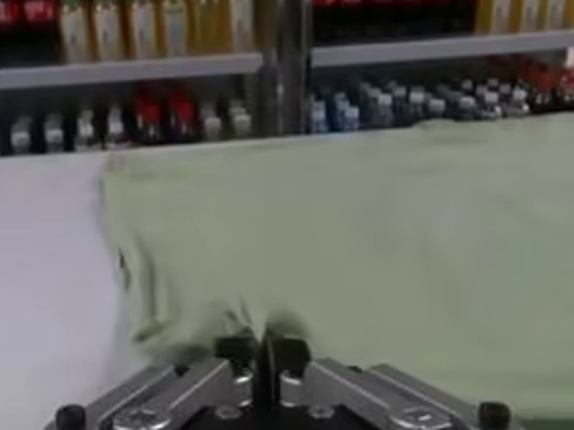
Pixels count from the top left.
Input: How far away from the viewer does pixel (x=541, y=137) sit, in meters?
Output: About 0.673 m.
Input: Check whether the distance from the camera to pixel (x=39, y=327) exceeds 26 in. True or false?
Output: false
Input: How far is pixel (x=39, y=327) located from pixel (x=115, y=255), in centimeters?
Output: Somewhere around 9.1 cm.
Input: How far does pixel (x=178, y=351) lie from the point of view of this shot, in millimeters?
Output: Estimated at 352 mm.
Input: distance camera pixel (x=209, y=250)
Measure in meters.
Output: Roughly 0.454 m from the viewpoint.
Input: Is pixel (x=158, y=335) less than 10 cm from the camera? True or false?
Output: false
